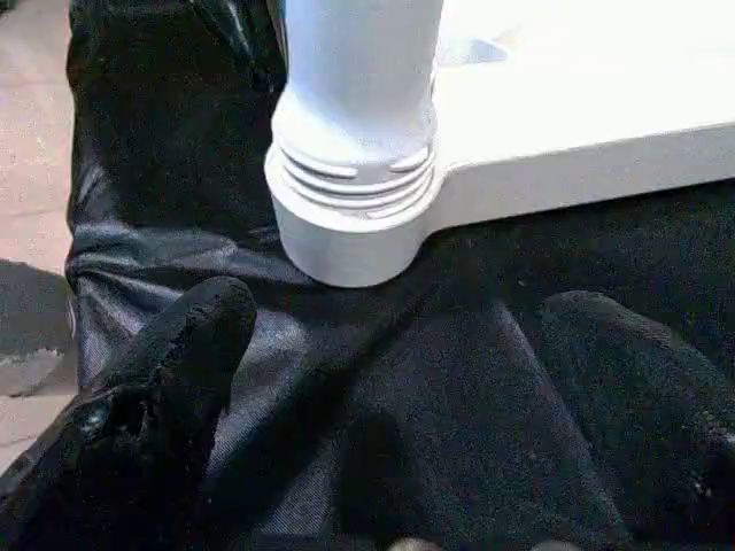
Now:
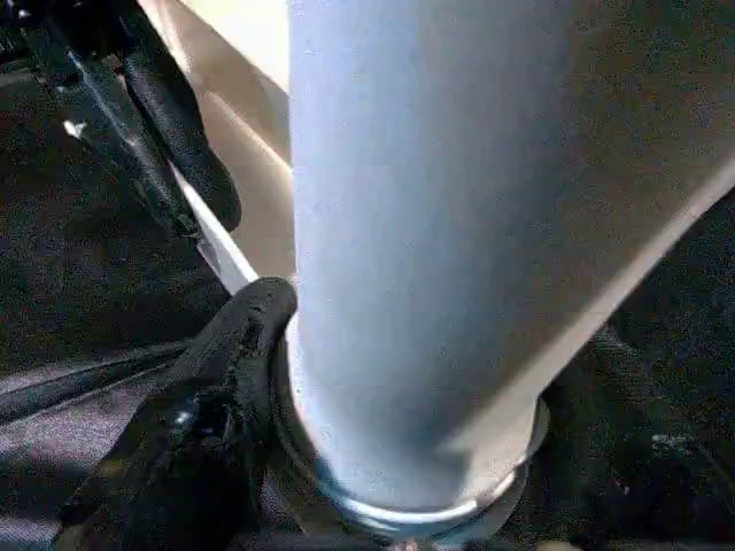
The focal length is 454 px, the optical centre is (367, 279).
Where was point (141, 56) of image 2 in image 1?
out of view
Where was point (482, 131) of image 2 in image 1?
out of view
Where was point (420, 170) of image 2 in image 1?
out of view
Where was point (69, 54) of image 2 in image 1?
out of view
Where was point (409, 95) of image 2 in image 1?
out of view
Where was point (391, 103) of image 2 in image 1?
out of view
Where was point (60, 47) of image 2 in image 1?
out of view
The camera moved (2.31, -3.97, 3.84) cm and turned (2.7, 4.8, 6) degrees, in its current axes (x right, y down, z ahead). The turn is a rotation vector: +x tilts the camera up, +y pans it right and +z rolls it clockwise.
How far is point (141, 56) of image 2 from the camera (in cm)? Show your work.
In image 1: out of view, so can't triangulate
Depth ≈ 15.8 cm
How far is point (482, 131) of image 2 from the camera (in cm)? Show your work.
In image 1: out of view, so can't triangulate
Depth ≈ 4.2 cm
